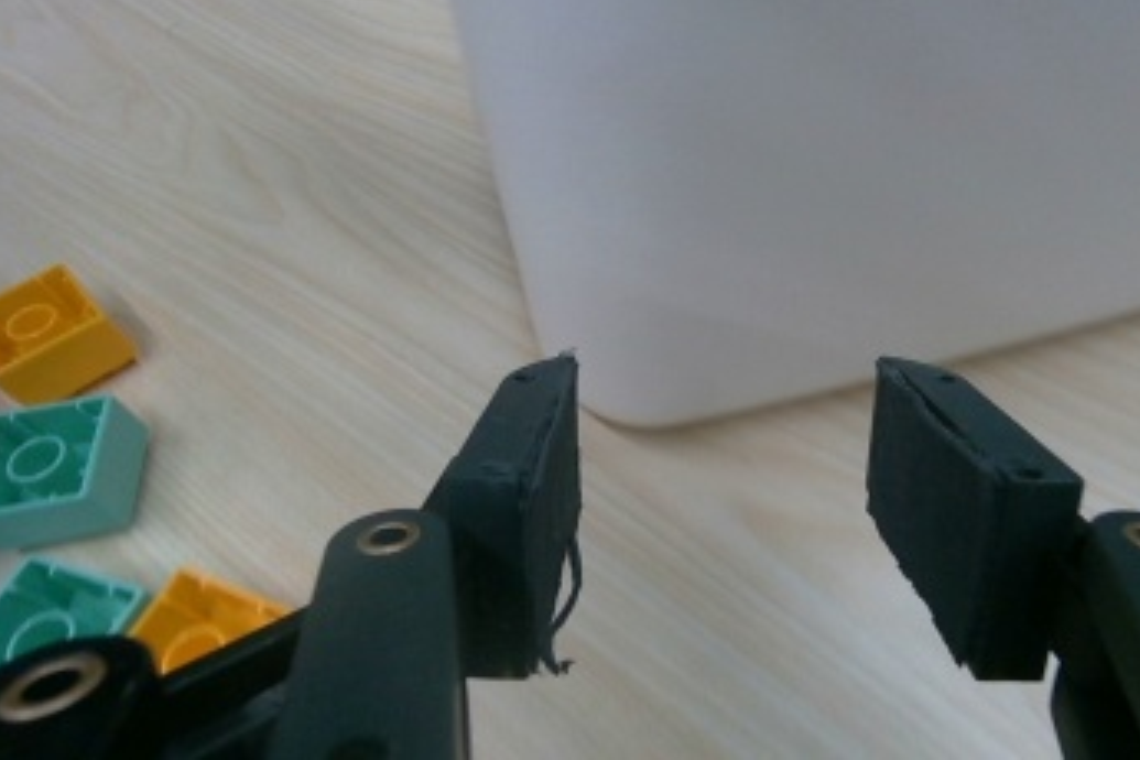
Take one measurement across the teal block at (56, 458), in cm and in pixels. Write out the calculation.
Physical size ≈ 3.7 cm
Opposite edges: (56, 404), (56, 543)
Size in the image = 543 - 404 = 139 px
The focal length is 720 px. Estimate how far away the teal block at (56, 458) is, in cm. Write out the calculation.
Depth = focal length * physical size / size in the image = 720 * 3.7 / 139 = 19.2 cm
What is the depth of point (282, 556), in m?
0.190
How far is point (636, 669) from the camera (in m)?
0.174
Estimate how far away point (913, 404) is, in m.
0.087
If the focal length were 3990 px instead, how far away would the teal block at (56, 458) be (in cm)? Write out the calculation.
Depth = focal length * physical size / size in the image = 3990 * 3.7 / 139 = 106.2 cm
